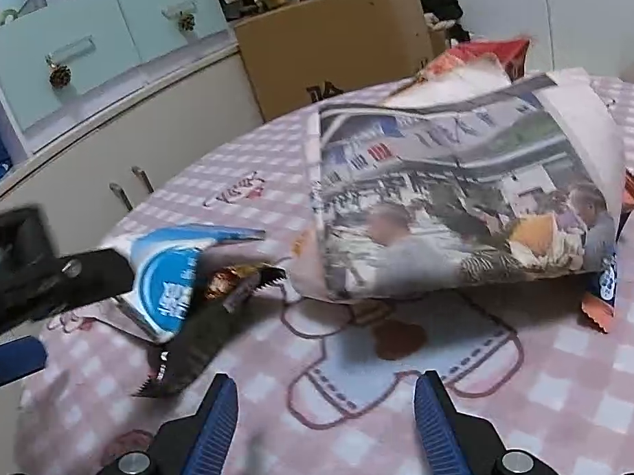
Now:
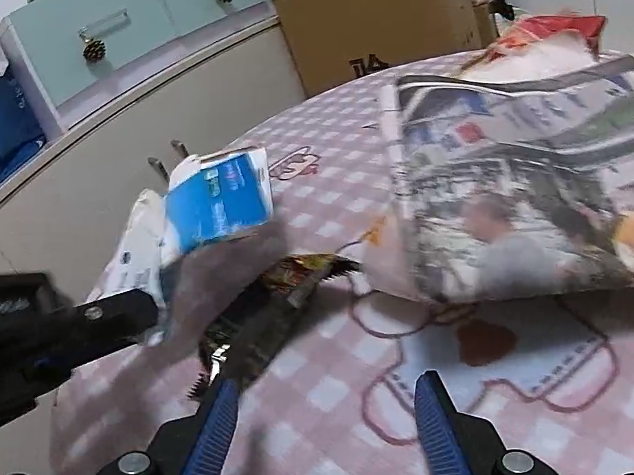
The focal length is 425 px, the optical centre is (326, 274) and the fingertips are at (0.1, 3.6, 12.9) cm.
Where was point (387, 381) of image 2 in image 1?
[309, 375]
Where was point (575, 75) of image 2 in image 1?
[489, 95]
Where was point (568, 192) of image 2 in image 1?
[467, 200]
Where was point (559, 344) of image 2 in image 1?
[467, 338]
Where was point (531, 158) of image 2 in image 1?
[434, 172]
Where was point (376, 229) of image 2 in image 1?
[300, 241]
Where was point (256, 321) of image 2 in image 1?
[195, 326]
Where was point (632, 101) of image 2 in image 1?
[541, 116]
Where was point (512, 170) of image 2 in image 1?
[415, 183]
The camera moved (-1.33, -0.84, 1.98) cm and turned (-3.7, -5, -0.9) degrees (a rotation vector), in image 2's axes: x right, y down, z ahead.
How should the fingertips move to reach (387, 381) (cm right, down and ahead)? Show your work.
In image 1: (309, 375)
Lens distortion: small
Without the rotation = (309, 375) rotated by (3.7, 5, 0.9) degrees = (345, 346)
Shift in x = 345 - 387 = -42 px
Pixels from centre = 345 - 326 = 19 px
Depth = (focal length · move right - pixels from centre · move ahead) / shift = (425 · (-1.33) - 19 · 1.98) / (-42) = (-565.25 - 37.62) / (-42) = -602.87 / (-42) = 14.4 cm
Right of the camera = (x - centre x) · depth / focal length = (387 - 326) · 14.4 / 425 = 2.1 cm
Down from the camera = (y - centre y) · depth / focal length = (381 - 274) · 14.4 / 425 = 3.6 cm
Offset = (right, down, depth) - fingertips = (2.1, 3.6, 14.4) - (0.1, 3.6, 12.9) = (2.0, 0.0, 1.5) cm
If I closed now, would that point be between the fingertips? maybe
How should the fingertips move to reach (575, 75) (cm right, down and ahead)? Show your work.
In image 1: (489, 95)
Lens distortion: too large to triangulate
Depth by eye ≈ 14.3 cm
Right of the camera ≈ 10.6 cm
Down from the camera ≈ -8.5 cm
Offset = (right, down, depth) - fingertips = (10.6, -8.5, 14.3) - (0.1, 3.6, 12.9) = (10.5, -12.1, 1.4) cm
If I closed now, would that point be between the fingertips? no
